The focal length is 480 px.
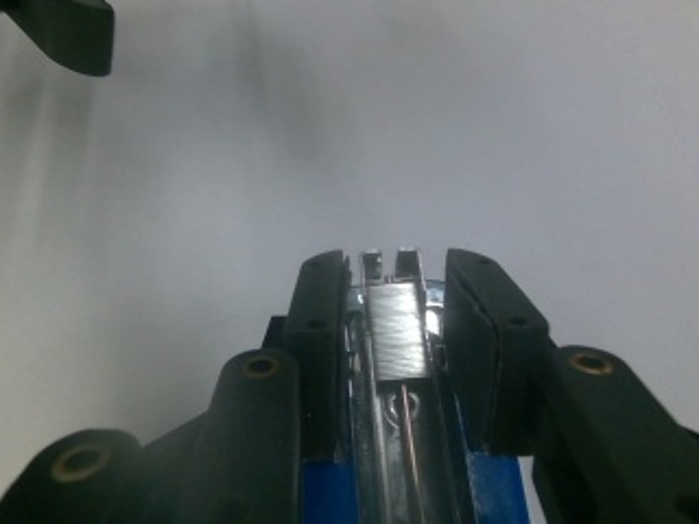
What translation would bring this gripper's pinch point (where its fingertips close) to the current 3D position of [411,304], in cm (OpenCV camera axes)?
(0.3, 0.2, -1.5)

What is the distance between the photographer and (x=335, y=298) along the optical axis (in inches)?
3.28

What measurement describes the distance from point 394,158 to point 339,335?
0.12 metres

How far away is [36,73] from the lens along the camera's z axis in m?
0.23

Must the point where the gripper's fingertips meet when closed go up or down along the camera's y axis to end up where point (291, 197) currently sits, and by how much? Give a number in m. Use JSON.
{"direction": "up", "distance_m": 0.031}

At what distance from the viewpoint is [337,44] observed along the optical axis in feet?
0.75

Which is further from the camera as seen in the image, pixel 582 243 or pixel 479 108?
pixel 479 108

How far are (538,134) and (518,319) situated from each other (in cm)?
14.3

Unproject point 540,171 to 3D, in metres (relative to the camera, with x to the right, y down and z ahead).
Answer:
(0.073, -0.035, 0.181)

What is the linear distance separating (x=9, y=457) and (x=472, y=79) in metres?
0.22

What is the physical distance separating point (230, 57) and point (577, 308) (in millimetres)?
188

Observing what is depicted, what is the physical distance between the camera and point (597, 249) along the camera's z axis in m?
0.16

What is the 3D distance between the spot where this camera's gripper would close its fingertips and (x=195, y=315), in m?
0.07

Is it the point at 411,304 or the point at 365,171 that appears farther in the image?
the point at 365,171

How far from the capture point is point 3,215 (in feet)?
0.60

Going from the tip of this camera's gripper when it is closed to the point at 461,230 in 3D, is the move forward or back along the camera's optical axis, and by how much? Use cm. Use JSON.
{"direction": "forward", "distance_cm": 5.6}

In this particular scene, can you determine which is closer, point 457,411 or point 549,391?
point 549,391

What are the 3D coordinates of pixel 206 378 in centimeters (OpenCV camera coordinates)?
(-4.3, 3.5, 14.3)

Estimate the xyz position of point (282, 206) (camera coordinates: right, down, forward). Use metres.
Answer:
(-0.025, -0.021, 0.178)

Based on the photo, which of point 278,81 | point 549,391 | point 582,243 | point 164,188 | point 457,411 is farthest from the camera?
point 278,81

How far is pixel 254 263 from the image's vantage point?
16.5 centimetres

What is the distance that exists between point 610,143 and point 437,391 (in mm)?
150

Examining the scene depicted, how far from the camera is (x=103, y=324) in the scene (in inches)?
6.09

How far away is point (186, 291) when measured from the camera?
0.524 feet

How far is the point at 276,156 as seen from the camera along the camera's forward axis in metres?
0.19

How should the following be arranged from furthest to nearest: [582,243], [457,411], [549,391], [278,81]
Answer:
[278,81], [582,243], [457,411], [549,391]

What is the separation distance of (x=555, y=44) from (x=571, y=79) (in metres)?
0.03
